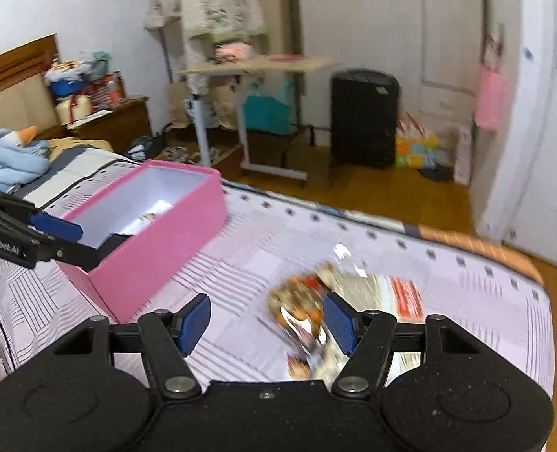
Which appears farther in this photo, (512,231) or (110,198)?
(512,231)

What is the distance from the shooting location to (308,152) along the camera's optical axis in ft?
5.831

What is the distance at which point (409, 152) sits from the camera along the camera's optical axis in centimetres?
154.7

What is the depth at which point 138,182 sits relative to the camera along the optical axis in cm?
56.4

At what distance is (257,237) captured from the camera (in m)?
0.516

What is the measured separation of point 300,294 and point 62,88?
4.924 feet

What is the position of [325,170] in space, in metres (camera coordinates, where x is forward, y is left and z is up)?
(1.597, -0.261, 0.311)

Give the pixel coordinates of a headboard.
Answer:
(3, 79)

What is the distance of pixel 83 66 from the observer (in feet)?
3.564

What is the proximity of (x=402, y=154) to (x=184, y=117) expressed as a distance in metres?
1.422

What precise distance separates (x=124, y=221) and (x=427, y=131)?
1621 millimetres

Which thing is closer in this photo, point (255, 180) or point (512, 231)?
point (512, 231)

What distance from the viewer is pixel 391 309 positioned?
0.313 meters

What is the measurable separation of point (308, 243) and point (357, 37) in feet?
4.696

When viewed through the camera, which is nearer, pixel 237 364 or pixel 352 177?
pixel 237 364

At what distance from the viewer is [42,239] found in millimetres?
160

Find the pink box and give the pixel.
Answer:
[160, 244]

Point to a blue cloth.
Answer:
(11,158)

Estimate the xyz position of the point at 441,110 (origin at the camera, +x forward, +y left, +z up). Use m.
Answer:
(1.417, -0.951, 0.678)

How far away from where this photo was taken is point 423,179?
1.504 m
